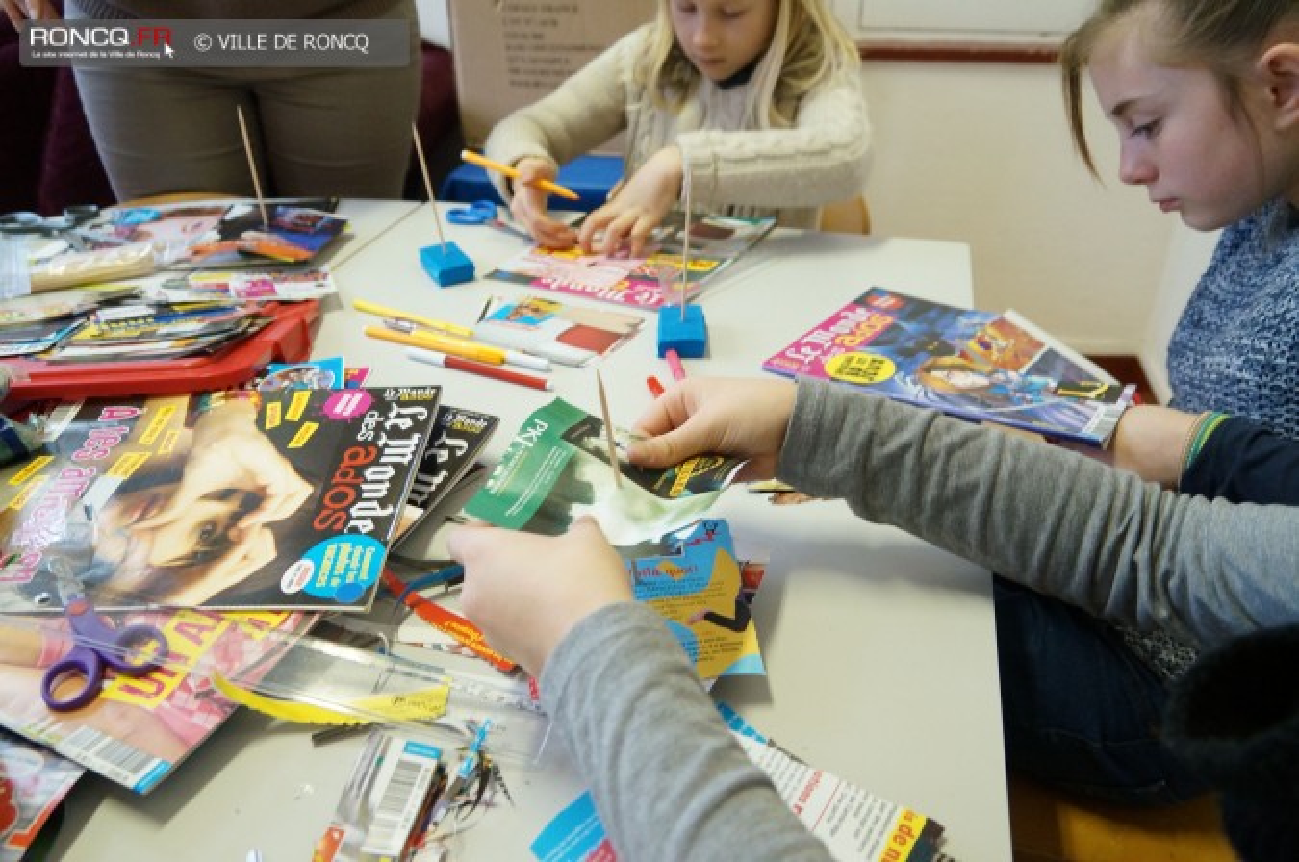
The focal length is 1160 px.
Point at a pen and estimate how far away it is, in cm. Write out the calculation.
Location: (483, 345)
Edges: (383, 320), (549, 366)
Size in the image = √((549 - 383)² + (366 - 320)²) = 172 px
Actual size ≈ 13.9 cm
Depth = focal length × actual size / size in the image = 1160 × 13.9 / 172 = 93.7 cm
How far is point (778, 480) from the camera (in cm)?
77.6
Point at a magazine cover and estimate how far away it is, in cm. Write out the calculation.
Location: (959, 364)
Edges: (805, 333), (1128, 403)
Size in the image = √((1128 - 805)² + (403 - 333)²) = 330 px
Actual size ≈ 26.3 cm
Depth = focal length × actual size / size in the image = 1160 × 26.3 / 330 = 92.4 cm
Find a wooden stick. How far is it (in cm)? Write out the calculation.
Location: (686, 235)
Edges: (684, 156), (684, 322)
Size in the image = 322 - 156 = 166 px
Actual size ≈ 14.6 cm
Depth = focal length × actual size / size in the image = 1160 × 14.6 / 166 = 102.0 cm
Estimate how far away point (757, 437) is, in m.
0.757
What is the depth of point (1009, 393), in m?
0.885
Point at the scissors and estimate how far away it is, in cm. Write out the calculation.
Location: (97, 649)
Edges: (49, 707), (137, 624)
Size in the image = √((137 - 49)² + (707 - 624)²) = 121 px
Actual size ≈ 6.8 cm
Depth = focal length × actual size / size in the image = 1160 × 6.8 / 121 = 65.2 cm
